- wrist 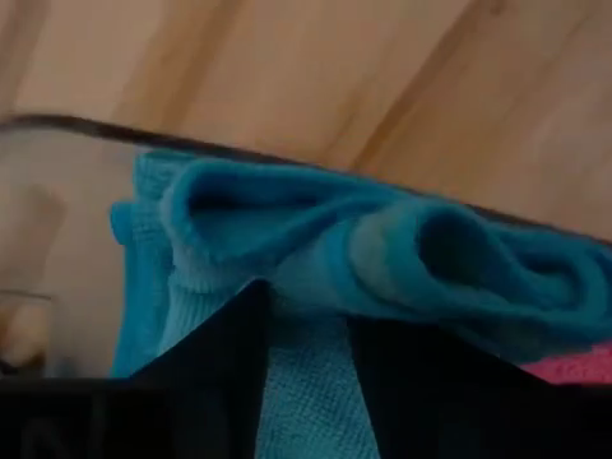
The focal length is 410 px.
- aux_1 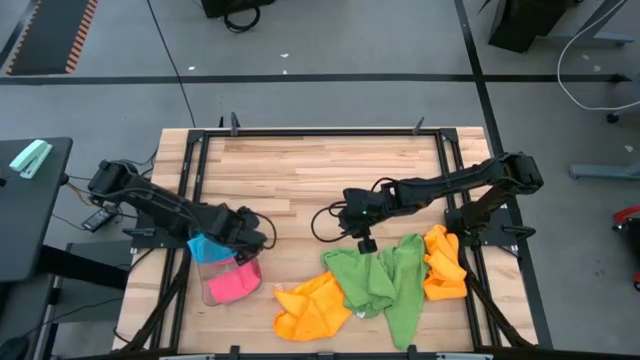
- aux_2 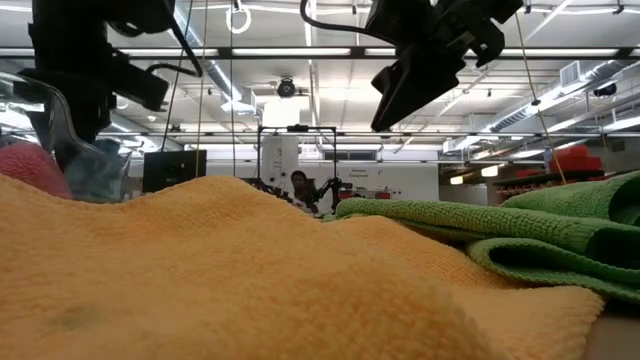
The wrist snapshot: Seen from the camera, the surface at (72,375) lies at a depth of twenty centimetres.
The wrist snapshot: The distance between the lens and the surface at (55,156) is seventeen centimetres.
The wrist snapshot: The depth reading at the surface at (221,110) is sixteen centimetres.
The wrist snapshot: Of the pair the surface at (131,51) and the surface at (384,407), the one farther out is the surface at (131,51).
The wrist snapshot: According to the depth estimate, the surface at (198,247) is ten centimetres from the camera.
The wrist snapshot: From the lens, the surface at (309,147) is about sixteen centimetres away.
